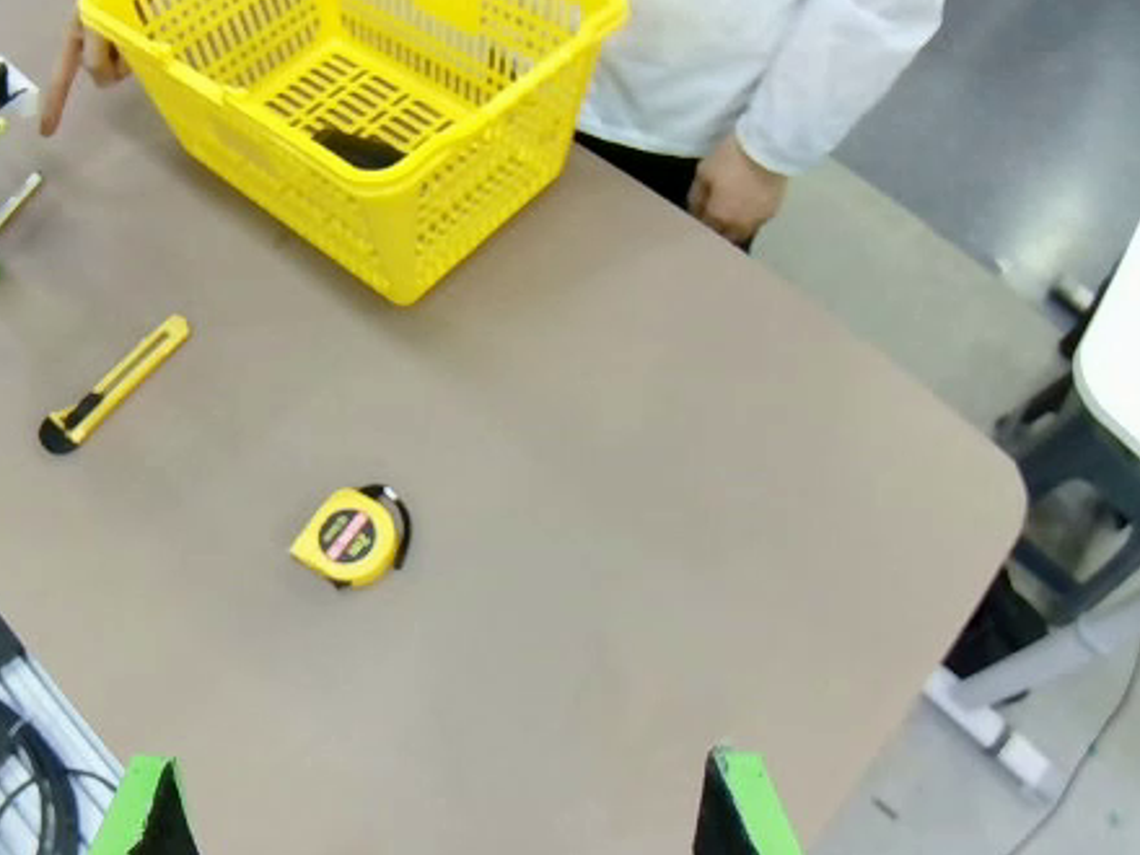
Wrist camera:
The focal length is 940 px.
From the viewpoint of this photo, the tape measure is 61.1 cm away.
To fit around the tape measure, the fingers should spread 6.2 cm.
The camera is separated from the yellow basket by 79.0 cm.
